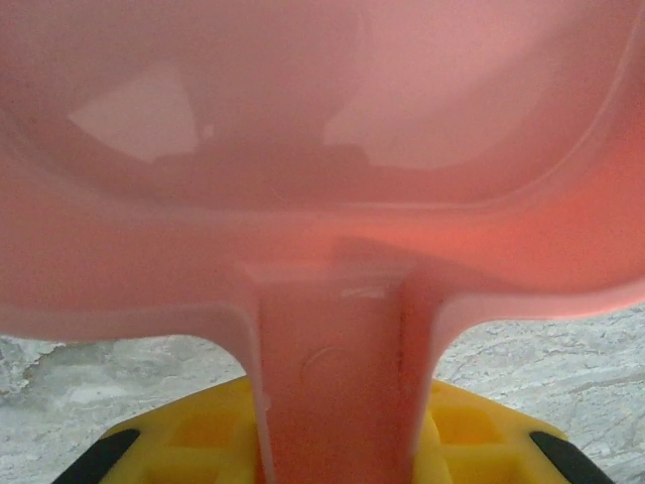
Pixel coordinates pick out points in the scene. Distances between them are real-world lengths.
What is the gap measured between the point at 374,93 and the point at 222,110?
0.030 metres

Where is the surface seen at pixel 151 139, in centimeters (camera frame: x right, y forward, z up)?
(-3.4, 7.6, 2.0)

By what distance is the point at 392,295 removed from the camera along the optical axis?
6.1 centimetres

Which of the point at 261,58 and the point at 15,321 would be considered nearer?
the point at 15,321

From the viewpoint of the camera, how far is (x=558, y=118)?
8.0 cm

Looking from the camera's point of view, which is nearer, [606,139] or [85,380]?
[606,139]

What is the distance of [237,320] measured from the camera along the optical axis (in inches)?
2.00

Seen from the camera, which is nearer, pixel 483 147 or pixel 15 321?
pixel 15 321

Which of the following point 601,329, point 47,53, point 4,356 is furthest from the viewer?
point 601,329

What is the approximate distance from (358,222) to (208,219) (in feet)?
0.097

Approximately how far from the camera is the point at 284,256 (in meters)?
0.065

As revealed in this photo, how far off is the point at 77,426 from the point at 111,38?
0.407 ft

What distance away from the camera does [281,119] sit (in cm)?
7.7

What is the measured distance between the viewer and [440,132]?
8.1 centimetres

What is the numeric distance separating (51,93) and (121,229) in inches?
1.06

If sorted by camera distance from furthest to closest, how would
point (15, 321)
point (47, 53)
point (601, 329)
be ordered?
1. point (601, 329)
2. point (47, 53)
3. point (15, 321)

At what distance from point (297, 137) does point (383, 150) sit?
1.8 centimetres

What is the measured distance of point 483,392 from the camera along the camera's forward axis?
158 mm

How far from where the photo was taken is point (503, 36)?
0.076 m

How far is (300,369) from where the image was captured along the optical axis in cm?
6.1

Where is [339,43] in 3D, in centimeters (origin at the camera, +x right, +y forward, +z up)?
(0.2, 7.3, 3.7)

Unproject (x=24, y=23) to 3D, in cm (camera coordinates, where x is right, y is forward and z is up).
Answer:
(-5.1, 6.6, 3.7)

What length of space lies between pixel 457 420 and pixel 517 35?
0.241 ft
